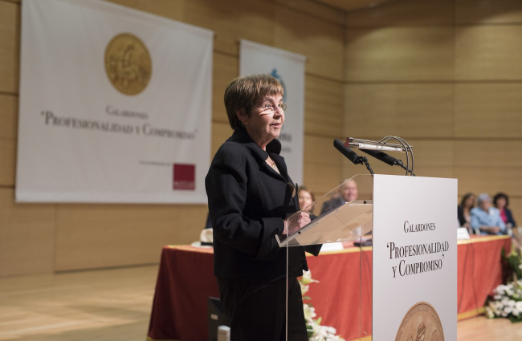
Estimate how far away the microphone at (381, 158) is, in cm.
221.1
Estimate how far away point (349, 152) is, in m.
2.025
